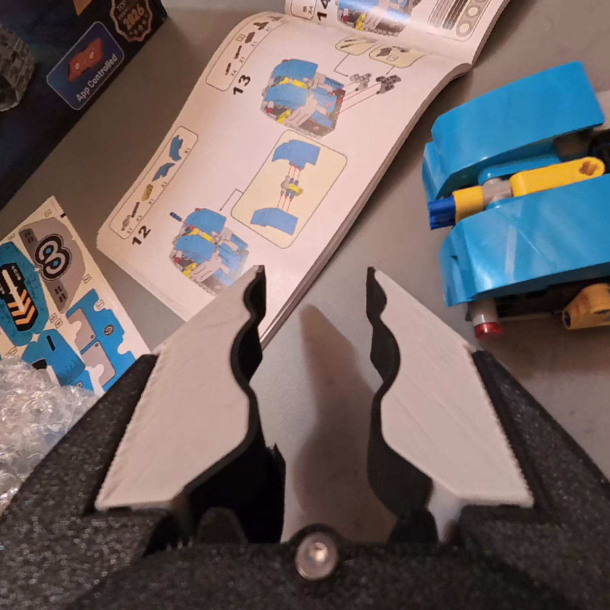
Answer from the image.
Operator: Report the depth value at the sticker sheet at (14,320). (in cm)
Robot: 22.5 cm or so.
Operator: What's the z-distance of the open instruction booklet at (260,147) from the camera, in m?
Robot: It's roughly 0.198 m from the lens.
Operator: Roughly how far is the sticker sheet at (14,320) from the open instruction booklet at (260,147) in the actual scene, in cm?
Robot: Roughly 17.0 cm.
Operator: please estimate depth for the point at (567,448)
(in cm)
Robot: That's 6.8 cm.
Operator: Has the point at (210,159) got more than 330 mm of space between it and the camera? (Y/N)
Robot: N
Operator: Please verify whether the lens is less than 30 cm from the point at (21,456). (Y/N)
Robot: Y
